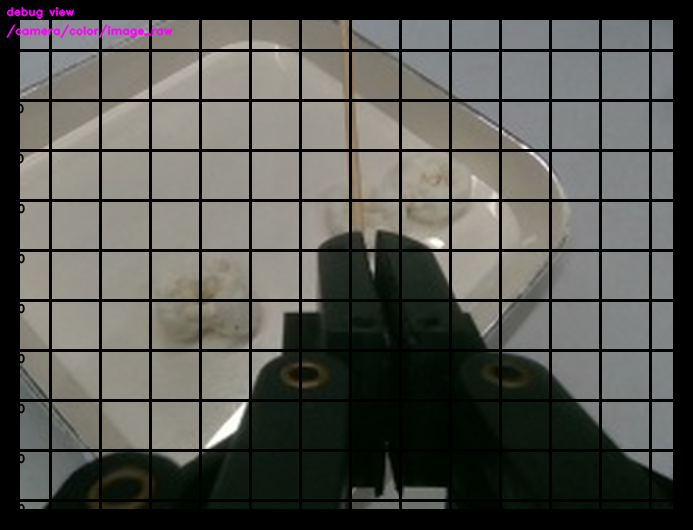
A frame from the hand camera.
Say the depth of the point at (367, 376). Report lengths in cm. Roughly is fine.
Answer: 8
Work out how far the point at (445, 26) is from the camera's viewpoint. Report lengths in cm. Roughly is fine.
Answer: 25
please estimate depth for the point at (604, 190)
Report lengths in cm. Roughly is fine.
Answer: 21
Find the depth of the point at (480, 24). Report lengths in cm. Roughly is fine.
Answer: 25
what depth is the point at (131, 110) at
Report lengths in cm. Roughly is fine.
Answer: 20
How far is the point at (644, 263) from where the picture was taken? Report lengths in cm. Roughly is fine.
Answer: 19
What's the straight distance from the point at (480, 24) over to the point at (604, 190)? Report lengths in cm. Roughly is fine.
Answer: 9
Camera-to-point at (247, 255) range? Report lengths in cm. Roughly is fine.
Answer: 17
